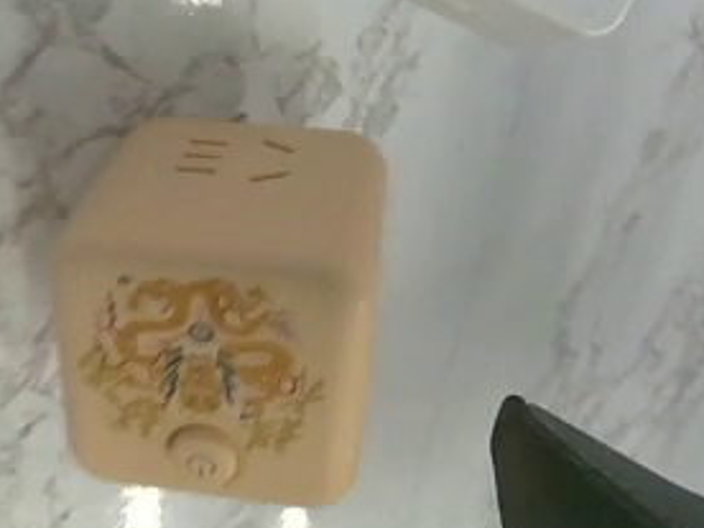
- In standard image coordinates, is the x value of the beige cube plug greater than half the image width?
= no
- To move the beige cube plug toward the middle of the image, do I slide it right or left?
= right
